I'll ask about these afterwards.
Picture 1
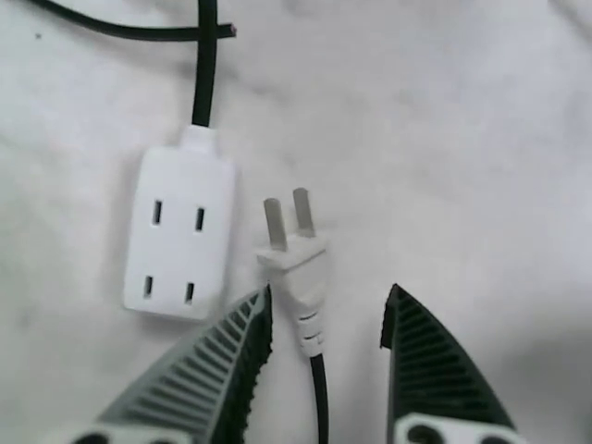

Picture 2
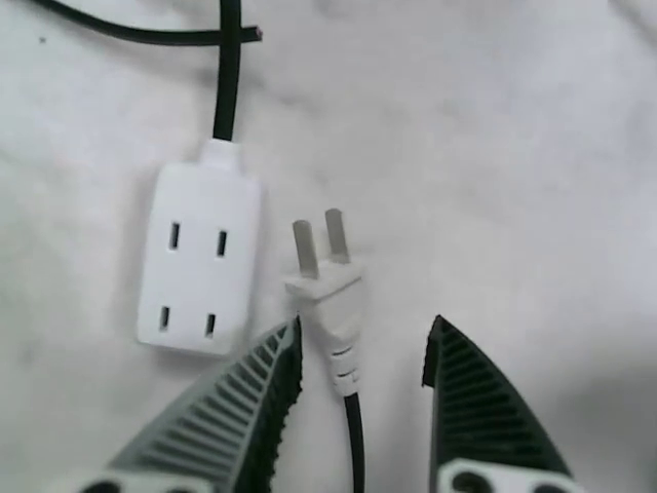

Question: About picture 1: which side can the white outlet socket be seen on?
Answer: left

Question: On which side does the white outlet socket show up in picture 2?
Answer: left

